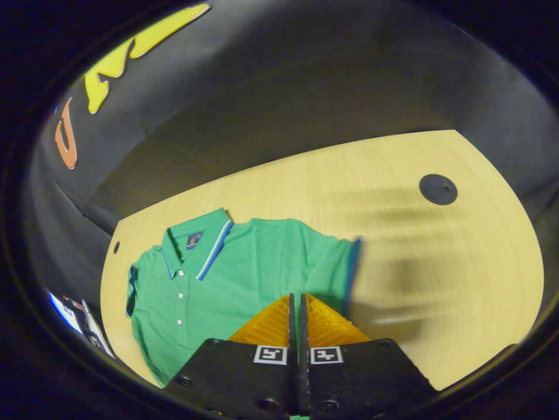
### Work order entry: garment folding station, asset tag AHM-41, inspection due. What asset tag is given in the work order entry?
The asset tag is AHM-41.

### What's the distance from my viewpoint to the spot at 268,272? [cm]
Looks like 20.6cm.

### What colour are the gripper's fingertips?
The gripper's fingertips are yellow-orange with dark inner edges.

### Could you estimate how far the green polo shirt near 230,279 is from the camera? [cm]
Depth: 21.6cm.

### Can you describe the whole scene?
A short-sleeved green polo shirt lies on a light wooden table, with a two-fingered gripper reaching in from the bottom of the view. Behind the table is a dark covering with yellow and orange shapes on it at the upper left. The wide-angle lens makes the edges look curved and leaves the corners dark.

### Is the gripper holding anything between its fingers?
The fingers look closed together over the clothing, but it isn't clear whether they are gripping any fabric.

